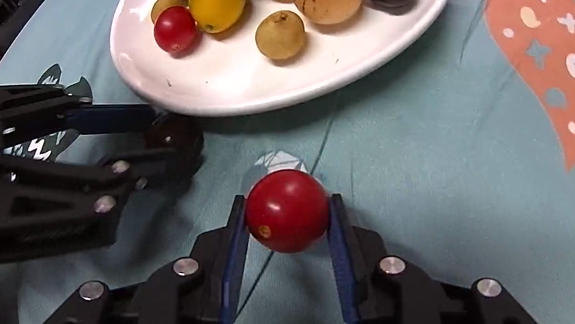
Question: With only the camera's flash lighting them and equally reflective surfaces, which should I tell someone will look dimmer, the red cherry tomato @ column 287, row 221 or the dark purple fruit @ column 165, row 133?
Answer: the dark purple fruit

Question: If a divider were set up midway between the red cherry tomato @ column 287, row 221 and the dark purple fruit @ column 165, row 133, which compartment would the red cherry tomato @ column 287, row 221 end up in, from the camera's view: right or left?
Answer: right

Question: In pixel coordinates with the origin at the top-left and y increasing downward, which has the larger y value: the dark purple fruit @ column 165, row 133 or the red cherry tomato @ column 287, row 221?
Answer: the red cherry tomato

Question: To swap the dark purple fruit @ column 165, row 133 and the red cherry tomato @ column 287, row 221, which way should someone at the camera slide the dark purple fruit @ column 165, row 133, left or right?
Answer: right

